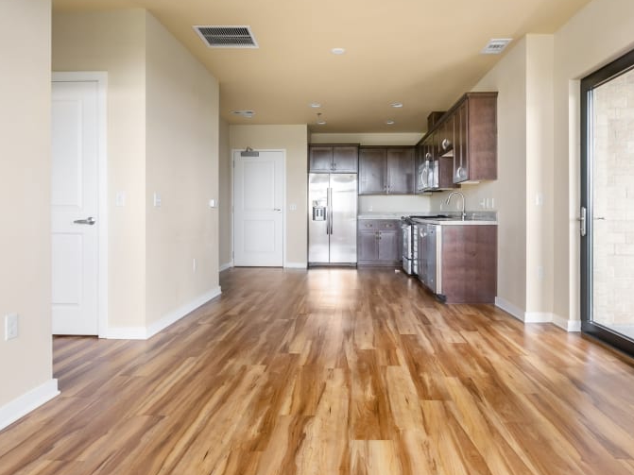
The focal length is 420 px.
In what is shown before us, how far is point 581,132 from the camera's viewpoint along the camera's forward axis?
3254 millimetres

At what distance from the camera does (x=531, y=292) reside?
3.74 meters

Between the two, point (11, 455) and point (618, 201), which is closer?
point (11, 455)

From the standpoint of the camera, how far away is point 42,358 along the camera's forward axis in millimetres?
2444

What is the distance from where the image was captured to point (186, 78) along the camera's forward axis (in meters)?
4.26

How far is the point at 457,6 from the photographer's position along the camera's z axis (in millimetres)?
3082

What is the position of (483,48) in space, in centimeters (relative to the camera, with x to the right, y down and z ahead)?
(165, -187, 393)

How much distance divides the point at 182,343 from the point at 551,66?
3.93 meters

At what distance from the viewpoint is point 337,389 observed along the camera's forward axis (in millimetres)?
2418

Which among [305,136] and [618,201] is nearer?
[618,201]

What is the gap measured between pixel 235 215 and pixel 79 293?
4499 mm

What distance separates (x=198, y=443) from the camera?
192cm

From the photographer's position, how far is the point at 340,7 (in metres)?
3.19

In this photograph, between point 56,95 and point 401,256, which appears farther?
point 401,256

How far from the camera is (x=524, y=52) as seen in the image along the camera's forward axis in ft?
12.0

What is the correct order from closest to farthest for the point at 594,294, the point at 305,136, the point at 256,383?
the point at 256,383, the point at 594,294, the point at 305,136

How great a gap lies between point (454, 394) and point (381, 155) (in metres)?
6.34

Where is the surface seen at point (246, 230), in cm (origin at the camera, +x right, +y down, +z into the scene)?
(-127, -14, 803)

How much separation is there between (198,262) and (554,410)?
3614 mm

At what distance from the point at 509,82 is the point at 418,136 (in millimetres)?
4440

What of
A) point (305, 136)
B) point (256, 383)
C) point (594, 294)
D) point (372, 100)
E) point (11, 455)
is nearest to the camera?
point (11, 455)

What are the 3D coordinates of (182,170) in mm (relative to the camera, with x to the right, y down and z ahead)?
(-1267, -658, 4209)

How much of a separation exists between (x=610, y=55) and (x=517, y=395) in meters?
2.41
